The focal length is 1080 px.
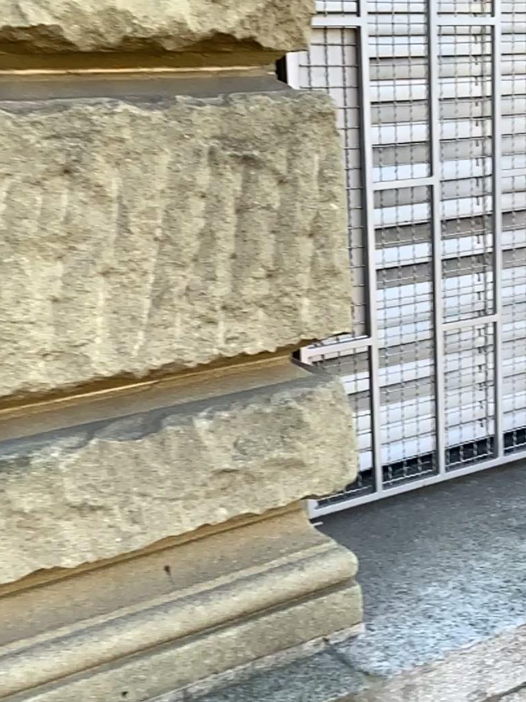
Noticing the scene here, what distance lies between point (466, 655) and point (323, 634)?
26 centimetres

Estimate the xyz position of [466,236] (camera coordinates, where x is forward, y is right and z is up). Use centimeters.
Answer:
(277, 53, 30)

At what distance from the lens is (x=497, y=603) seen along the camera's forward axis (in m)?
2.09

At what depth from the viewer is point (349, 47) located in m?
2.32

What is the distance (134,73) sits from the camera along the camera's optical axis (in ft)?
5.55

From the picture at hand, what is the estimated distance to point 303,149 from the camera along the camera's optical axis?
179cm

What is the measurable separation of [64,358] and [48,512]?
0.75ft

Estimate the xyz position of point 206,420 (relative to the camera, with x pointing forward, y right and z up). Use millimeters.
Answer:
(1767, -90, -112)

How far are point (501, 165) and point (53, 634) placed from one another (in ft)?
5.55

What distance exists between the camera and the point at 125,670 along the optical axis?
181 cm

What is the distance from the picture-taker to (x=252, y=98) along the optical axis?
174 cm

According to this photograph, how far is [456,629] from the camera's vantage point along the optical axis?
2009mm

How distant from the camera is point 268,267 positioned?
1778 mm

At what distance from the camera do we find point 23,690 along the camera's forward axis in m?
1.72

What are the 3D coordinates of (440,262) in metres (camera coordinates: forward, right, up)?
(2.75, 0.46, 0.23)
